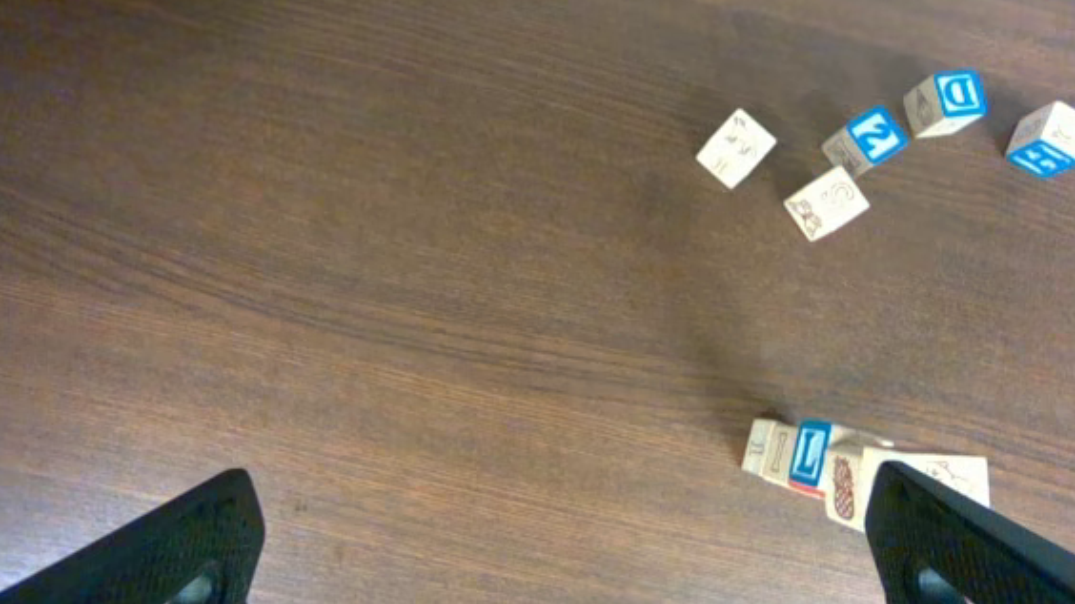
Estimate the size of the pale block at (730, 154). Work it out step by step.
True span: about 3.9 cm
Edge pixels: (713, 174), (757, 125)
Span in the image = sqrt((757 - 713)^2 + (174 - 125)^2) = 66 px
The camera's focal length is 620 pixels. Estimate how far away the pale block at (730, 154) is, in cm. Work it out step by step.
Depth = focal length * true span / span in the image = 620 * 3.9 / 66 = 36.6 cm
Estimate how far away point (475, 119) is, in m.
0.39
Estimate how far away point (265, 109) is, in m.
0.38
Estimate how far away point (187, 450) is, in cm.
33.7
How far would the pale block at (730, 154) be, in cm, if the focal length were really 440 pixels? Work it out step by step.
Depth = focal length * true span / span in the image = 440 * 3.9 / 66 = 26.0 cm
